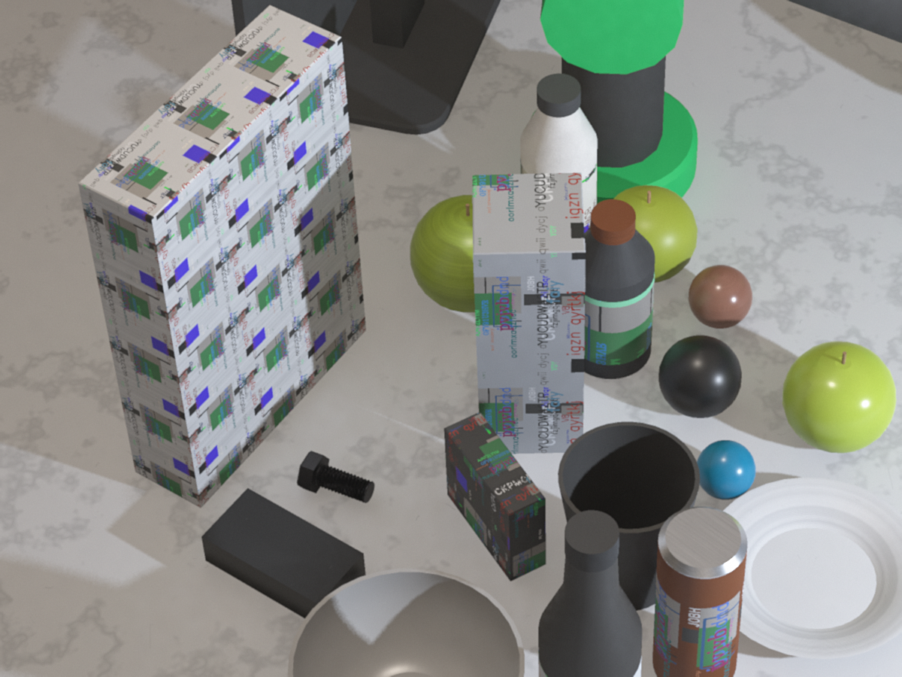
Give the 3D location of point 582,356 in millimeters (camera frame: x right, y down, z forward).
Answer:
(85, 12, 1664)

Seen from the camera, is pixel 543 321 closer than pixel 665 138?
Yes

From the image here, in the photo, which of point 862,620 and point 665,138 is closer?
point 862,620

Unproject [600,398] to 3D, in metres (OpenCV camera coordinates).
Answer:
(0.103, 0.041, 1.770)

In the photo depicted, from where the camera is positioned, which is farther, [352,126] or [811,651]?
[352,126]

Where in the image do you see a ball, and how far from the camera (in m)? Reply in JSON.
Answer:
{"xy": [726, 469], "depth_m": 1.680}

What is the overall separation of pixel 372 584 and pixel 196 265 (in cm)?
22.9

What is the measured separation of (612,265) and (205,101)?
12.08 inches

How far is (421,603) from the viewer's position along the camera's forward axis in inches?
63.90

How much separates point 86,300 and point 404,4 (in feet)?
1.143

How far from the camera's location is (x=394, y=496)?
1.719 m

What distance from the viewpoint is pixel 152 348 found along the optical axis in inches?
63.44

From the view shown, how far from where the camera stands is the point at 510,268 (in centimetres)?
160.1

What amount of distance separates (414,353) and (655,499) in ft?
0.772

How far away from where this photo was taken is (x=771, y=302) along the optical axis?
5.986 feet

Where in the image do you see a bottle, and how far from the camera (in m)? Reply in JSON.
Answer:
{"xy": [590, 608], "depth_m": 1.433}

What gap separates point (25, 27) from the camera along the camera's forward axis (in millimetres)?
2044

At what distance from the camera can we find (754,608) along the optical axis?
1.639m

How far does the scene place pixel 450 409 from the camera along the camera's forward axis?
1768 millimetres
